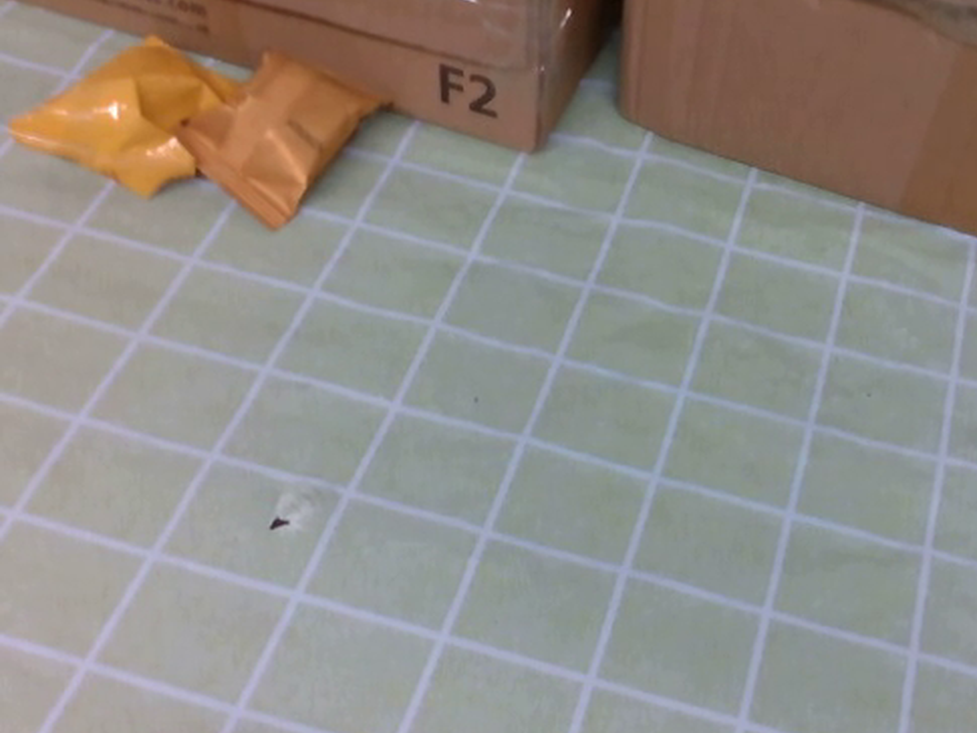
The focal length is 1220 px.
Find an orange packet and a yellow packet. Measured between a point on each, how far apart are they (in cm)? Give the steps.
Orange packet: at (272, 129), depth: about 48.6 cm
Yellow packet: at (111, 109), depth: about 48.5 cm
Offset in the image plane: about 6.3 cm
Depth offset = 48.6 - 48.5 = 0.1 cm
Straight-line distance = sqrt(offset in the image plane^2 + depth offset^2) = sqrt(6.3^2 + 0.1^2) = 6.3 cm
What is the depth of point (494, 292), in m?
0.48
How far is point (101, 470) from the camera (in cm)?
41.1
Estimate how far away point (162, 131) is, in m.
0.49
